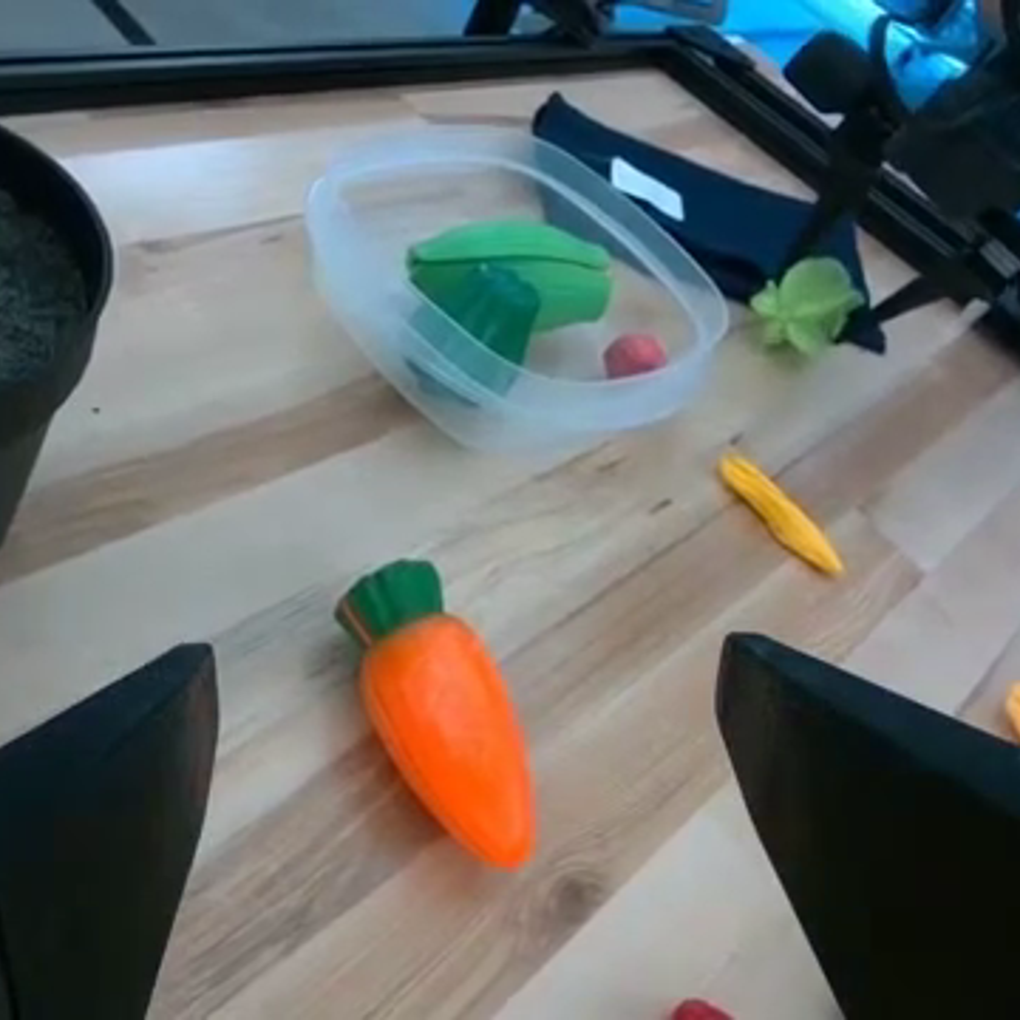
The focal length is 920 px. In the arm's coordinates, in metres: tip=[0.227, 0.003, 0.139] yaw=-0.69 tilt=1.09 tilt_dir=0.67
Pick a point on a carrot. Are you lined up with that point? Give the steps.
Carrot: pixel (432, 681)
Spot straight below the gripper: (182, 984)
Gap right in the image ~ 0.052 m
Gap up in the image ~ 0.075 m
Image right, in the arm's axes = (cos(yaw), sin(yaw)) = (cos(-0.69), sin(-0.69)) = (0.771, -0.637)
Image up, in the arm's axes = (-sin(yaw), cos(yaw)) = (0.637, 0.771)
Move = gap right * image right + gap up * image up = 0.052 * (0.771, -0.637) + 0.075 * (0.637, 0.771) = (0.088, 0.025) m
Target = tip + move = (0.227, 0.003) + (0.088, 0.025) = (0.315, 0.028) m
Distance to move = sqrt(0.088**2 + 0.025**2) = 0.091 m
Lined up (within 0.02 m)? 0.091 >= 0.02, so no
